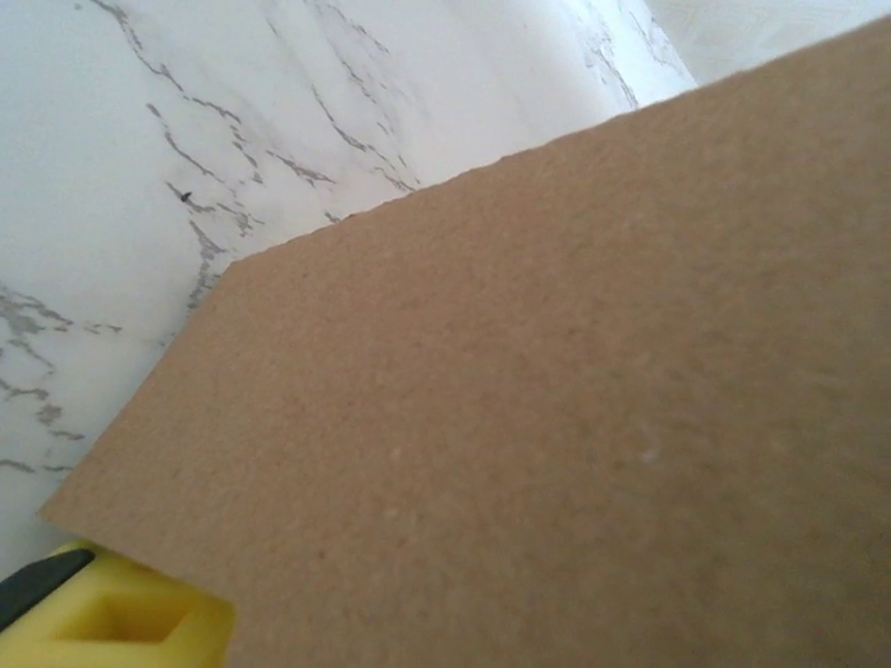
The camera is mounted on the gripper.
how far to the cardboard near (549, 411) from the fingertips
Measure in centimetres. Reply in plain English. The distance separating the cardboard near (549, 411) from the fingertips is 6.0 centimetres.
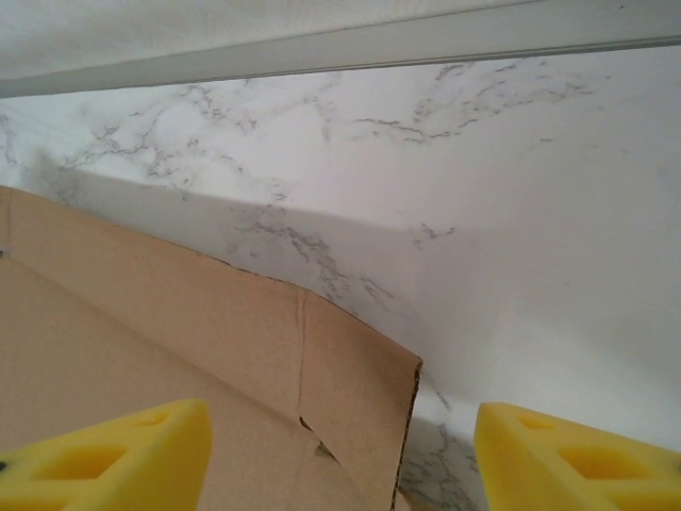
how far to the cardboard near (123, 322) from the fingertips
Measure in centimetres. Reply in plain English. The distance separating the cardboard near (123, 322) from the fingertips is 17.7 centimetres.
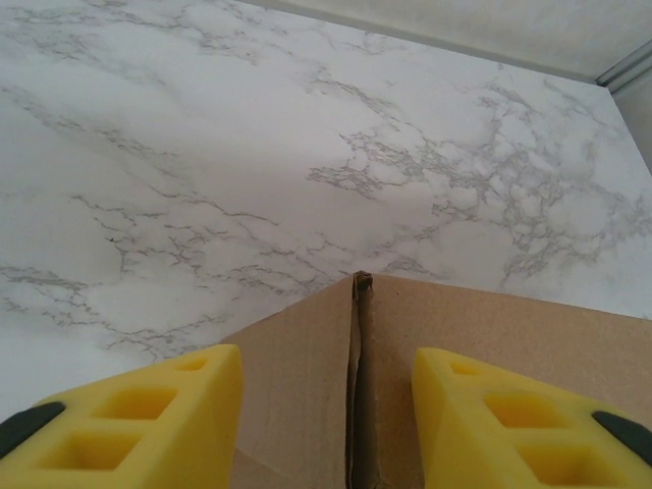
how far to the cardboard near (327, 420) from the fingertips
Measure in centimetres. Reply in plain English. The distance separating the cardboard near (327, 420) from the fingertips is 1.7 centimetres.
